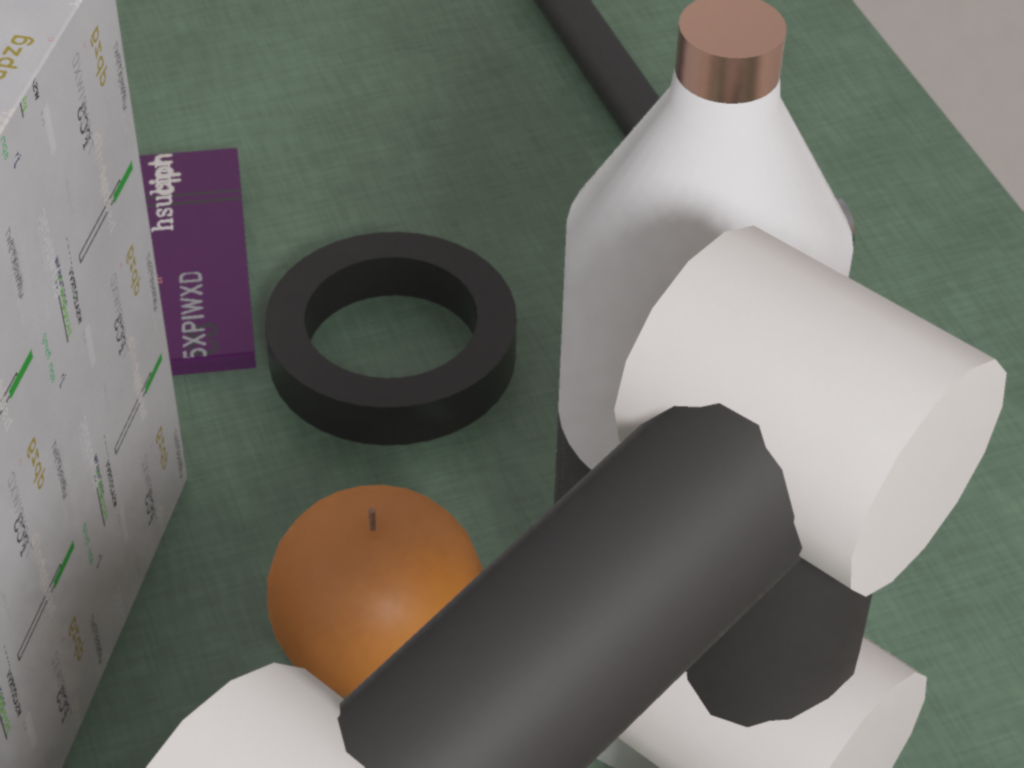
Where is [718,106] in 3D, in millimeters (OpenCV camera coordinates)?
(58, -78, 577)

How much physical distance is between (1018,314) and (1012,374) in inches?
1.56

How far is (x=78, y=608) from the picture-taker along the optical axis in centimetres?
75.6

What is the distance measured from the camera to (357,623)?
739 millimetres

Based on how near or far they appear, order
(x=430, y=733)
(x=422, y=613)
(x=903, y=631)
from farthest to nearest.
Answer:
(x=903, y=631)
(x=422, y=613)
(x=430, y=733)

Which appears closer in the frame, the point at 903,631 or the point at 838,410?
the point at 838,410

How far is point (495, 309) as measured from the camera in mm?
907

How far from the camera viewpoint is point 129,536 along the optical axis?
802mm

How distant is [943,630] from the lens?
818 mm

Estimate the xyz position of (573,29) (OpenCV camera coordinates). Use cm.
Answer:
(3.2, -18.2, 105.4)

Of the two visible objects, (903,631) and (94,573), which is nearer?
(94,573)

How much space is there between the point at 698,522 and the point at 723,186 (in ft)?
0.437

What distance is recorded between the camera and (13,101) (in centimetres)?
62.4

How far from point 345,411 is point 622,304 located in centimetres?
28.5

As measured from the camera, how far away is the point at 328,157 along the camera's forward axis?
1.015 m

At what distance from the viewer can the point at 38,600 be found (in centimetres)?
71.2

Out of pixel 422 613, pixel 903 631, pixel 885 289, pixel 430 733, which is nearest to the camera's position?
pixel 430 733

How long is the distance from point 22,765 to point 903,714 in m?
0.312

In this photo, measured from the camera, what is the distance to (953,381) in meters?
0.487

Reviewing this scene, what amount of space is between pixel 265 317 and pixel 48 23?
10.49 inches

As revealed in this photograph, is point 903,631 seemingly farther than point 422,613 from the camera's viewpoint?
Yes

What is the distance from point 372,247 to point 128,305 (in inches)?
7.76

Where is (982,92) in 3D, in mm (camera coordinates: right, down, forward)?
(515, -319, 2252)
